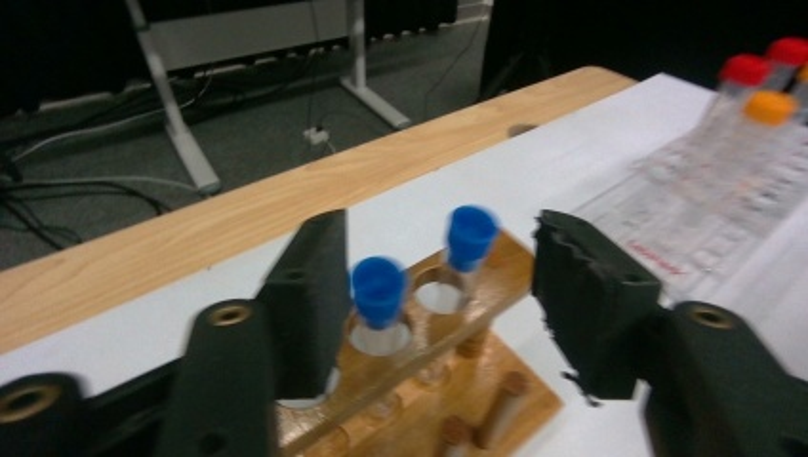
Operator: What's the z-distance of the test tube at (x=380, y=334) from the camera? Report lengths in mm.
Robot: 129 millimeters.
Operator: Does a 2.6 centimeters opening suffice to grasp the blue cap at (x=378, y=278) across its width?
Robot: Yes.
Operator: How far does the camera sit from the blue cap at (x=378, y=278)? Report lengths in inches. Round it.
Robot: 5 inches.
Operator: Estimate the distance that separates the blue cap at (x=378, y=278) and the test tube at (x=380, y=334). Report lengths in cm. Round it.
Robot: 2 centimeters.
